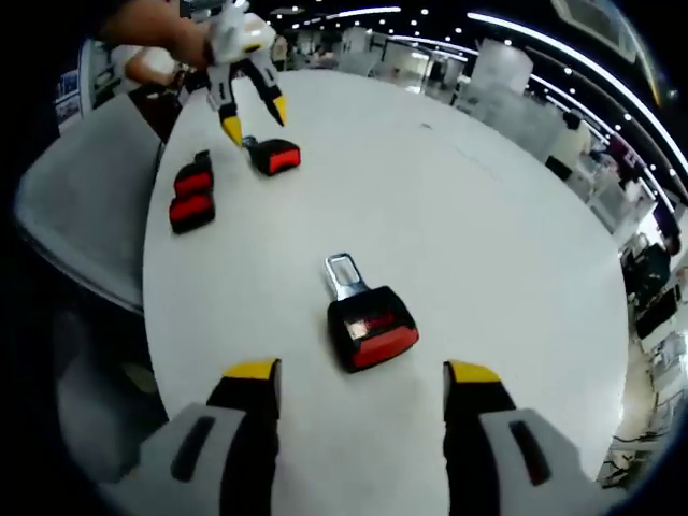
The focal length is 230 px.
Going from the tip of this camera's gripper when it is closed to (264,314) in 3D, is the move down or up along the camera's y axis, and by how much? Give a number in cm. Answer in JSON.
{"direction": "up", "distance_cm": 2.3}

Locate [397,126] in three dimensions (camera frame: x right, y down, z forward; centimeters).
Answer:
(10.6, -32.0, 45.9)

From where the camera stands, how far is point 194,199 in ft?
0.59

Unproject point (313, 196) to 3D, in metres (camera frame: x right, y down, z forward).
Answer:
(-0.044, -0.075, 0.246)

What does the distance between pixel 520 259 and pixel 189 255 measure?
37.6 cm

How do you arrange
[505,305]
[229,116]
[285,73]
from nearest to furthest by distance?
1. [505,305]
2. [229,116]
3. [285,73]

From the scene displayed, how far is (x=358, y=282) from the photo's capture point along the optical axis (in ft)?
0.58

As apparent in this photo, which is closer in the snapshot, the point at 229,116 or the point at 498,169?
the point at 229,116

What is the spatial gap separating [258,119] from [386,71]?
5675 mm

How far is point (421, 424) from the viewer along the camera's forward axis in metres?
0.12

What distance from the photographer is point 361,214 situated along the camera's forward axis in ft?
0.78

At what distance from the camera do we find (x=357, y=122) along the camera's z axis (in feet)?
1.44

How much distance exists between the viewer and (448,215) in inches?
10.22

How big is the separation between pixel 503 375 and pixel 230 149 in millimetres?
468

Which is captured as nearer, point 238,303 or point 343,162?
point 238,303

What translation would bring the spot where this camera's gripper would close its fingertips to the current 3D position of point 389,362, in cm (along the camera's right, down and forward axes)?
(2.2, 0.9, 2.1)

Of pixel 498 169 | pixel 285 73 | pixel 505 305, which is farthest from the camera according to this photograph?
pixel 285 73

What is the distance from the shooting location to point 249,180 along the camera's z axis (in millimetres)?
255

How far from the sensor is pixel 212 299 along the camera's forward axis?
156mm

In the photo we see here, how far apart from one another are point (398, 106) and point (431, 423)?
80.4cm

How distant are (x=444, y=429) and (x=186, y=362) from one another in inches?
7.51

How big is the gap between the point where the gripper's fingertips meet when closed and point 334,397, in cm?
3.0

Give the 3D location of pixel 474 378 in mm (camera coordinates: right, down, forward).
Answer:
(51, 48, 75)

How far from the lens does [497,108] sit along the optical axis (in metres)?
1.81

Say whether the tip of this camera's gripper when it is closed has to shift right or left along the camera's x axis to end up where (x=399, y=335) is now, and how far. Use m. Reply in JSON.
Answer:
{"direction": "right", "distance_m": 0.025}

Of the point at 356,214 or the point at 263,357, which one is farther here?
the point at 356,214

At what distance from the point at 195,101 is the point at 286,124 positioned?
760mm
